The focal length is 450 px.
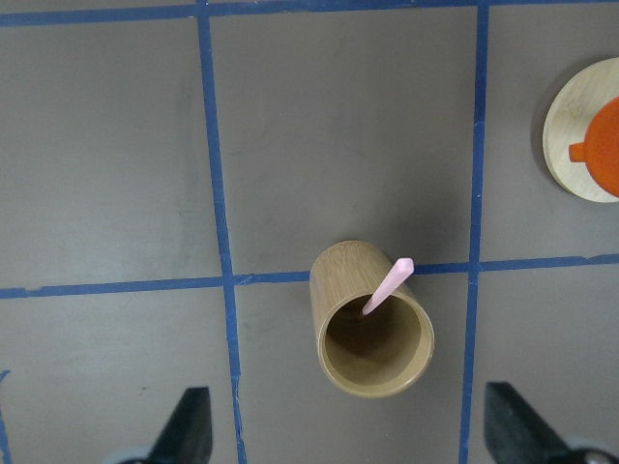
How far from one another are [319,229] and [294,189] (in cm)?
4.4

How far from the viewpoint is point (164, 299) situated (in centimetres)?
43.1

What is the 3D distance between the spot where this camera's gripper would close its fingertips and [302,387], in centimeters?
31.6

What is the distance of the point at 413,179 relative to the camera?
1.357 ft

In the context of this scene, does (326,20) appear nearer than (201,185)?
Yes

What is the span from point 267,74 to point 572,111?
0.268 metres

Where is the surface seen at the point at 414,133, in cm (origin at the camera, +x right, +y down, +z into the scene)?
(9.2, -8.8, 40.4)

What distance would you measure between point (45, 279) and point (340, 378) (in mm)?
295

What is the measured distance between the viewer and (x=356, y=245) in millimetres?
410

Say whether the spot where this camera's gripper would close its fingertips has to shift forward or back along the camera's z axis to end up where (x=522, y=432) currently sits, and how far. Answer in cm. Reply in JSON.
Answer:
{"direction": "back", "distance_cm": 4.1}

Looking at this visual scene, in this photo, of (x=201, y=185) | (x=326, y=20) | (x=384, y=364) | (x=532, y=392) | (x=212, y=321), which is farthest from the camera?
(x=532, y=392)

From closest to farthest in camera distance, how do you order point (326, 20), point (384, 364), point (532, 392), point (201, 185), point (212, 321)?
1. point (384, 364)
2. point (326, 20)
3. point (201, 185)
4. point (212, 321)
5. point (532, 392)

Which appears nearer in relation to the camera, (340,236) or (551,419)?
(340,236)

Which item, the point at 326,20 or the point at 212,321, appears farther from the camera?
the point at 212,321

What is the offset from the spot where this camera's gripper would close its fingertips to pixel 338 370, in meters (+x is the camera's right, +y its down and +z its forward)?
(0.007, 0.042, 0.163)

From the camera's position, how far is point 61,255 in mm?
417

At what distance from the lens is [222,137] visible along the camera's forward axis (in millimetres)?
398

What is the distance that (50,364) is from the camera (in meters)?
0.442

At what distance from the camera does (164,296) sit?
43.0 centimetres

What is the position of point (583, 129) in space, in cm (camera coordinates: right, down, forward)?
(24.1, -9.1, 39.7)

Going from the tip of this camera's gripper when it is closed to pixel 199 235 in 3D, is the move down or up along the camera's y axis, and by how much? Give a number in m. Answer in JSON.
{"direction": "up", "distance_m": 0.055}

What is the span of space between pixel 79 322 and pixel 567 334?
0.485 meters

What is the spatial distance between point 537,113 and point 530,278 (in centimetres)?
15.8

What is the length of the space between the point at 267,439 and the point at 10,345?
27.2cm

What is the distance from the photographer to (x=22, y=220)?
0.408 m

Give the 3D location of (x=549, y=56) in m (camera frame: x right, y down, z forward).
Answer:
(0.209, -0.154, 0.393)

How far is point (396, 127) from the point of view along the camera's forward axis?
1.318 feet
